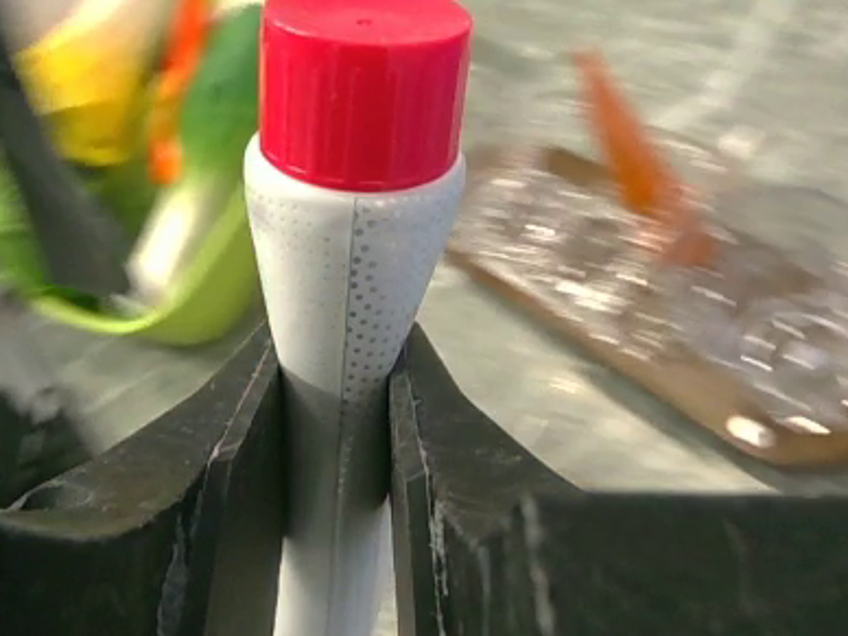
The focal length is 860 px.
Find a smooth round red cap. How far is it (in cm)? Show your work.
Pixel: (363, 81)
Edges: (260, 76), (462, 96)
Apparent size = sqrt((462 - 260)**2 + (96 - 76)**2) = 203 px
Actual size ~ 2.4 cm
Distance = focal length * actual size / apparent size = 860 * 2.4 / 203 = 10.2 cm
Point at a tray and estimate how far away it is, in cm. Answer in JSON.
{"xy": [783, 440], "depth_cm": 39.0}
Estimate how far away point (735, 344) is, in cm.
41.9
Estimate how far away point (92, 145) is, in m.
0.711
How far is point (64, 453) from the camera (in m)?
0.664
